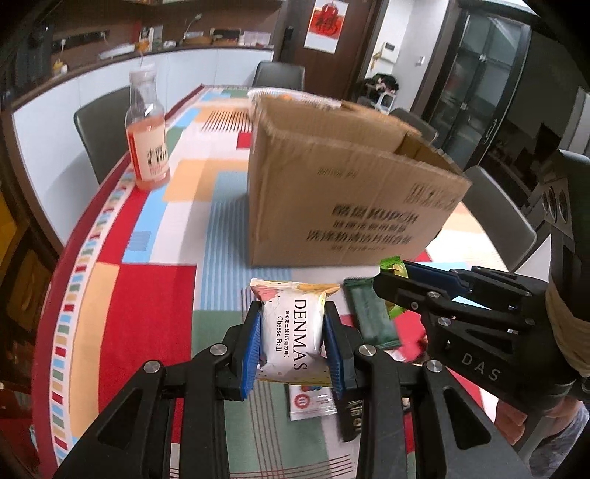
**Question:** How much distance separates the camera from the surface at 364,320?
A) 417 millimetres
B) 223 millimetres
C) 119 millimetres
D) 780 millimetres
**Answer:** B

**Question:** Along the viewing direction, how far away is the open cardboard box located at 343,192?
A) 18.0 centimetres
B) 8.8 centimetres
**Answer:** A

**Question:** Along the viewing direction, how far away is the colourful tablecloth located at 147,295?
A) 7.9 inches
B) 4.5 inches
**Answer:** A

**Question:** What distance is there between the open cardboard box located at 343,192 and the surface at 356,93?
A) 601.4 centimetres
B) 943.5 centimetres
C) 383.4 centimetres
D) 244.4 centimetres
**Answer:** D

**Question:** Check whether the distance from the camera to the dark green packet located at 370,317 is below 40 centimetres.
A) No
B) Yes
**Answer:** B

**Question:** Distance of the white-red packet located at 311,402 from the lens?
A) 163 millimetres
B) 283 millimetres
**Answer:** A

